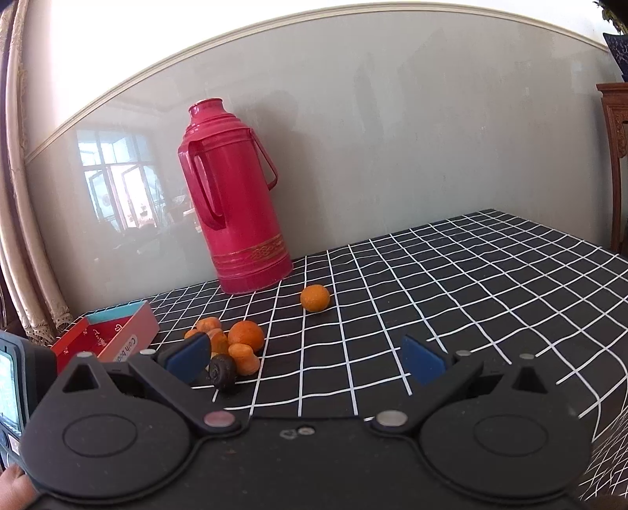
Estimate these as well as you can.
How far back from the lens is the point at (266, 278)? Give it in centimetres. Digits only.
51
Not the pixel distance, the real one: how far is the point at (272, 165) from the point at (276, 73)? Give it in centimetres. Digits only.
22
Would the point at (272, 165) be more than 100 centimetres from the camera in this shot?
No
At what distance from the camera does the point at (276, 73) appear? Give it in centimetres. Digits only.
52
